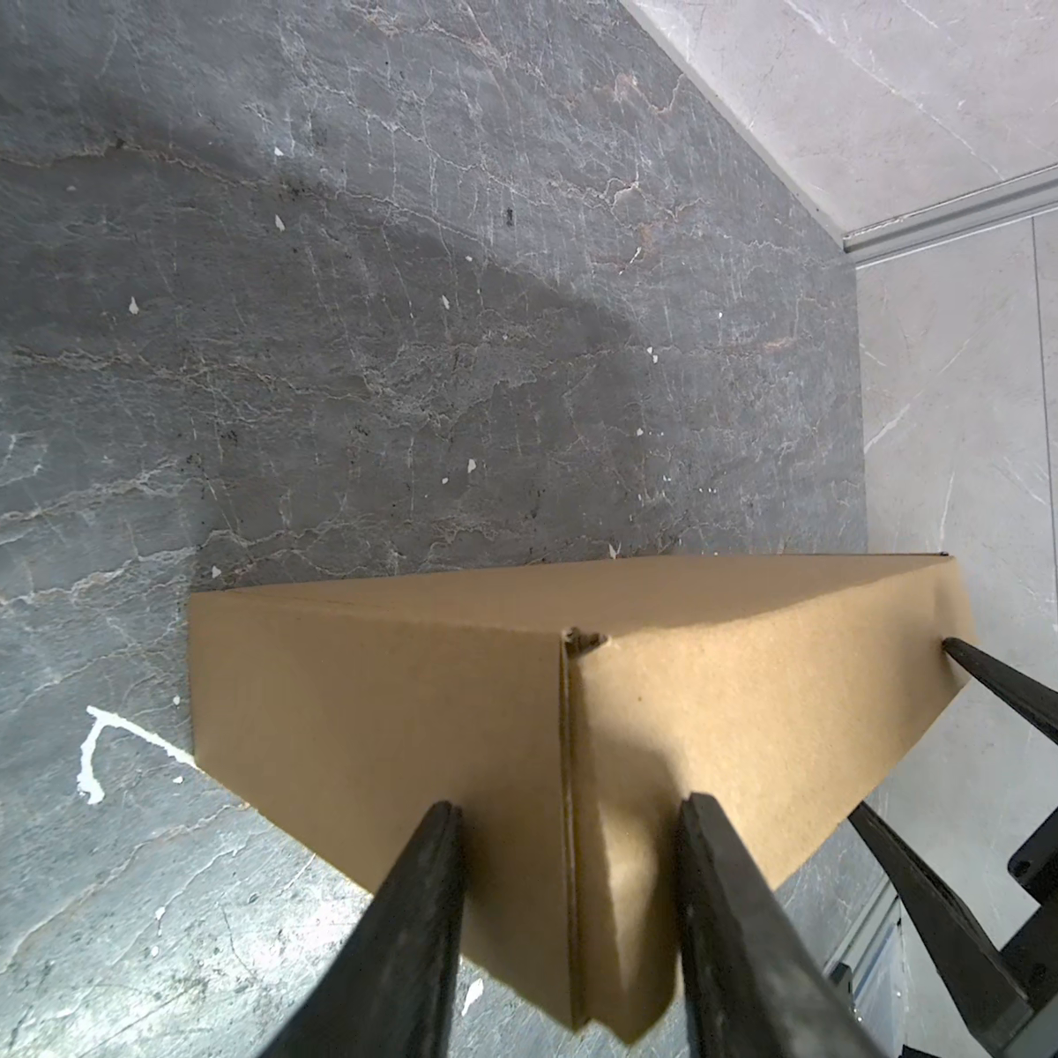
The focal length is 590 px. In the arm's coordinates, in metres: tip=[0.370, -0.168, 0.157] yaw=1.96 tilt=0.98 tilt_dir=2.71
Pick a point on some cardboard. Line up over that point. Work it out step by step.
Cardboard: at (557, 696)
Going straight down, the gripper lands at: (571, 841)
Gap right in the picture: about -0.017 m
Gap up in the picture: about 0.024 m
Picture right, in the arm's axes = (cos(yaw), sin(yaw)) = (cos(1.96), sin(1.96)) = (-0.379, 0.925)
Picture up, in the arm's axes = (-sin(yaw), cos(yaw)) = (-0.925, -0.379)
Move = gap right * picture right + gap up * picture up = -0.017 * (-0.379, 0.925) + 0.024 * (-0.925, -0.379) = (-0.016, -0.025) m
New position = tip + move = (0.370, -0.168) + (-0.016, -0.025) = (0.354, -0.193) m
Length of the move = sqrt((-0.016)^2 + (-0.025)^2) = 0.030 m
Lined up already (within 0.02 m)? 0.030 >= 0.02, so no
